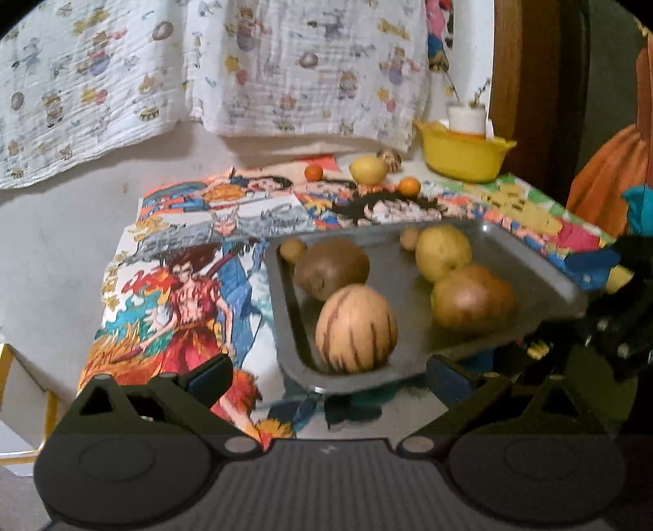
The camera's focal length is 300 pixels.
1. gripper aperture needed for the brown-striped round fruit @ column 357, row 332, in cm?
approximately 4.9 cm
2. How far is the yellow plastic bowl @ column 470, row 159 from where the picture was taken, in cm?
approximately 50.2 cm
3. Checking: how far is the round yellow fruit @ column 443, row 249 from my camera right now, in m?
approximately 0.242 m
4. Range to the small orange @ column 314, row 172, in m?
approximately 0.507 m
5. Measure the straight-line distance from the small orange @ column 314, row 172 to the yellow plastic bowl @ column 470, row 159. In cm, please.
approximately 30.1 cm
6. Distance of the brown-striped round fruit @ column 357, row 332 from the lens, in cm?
approximately 17.0 cm
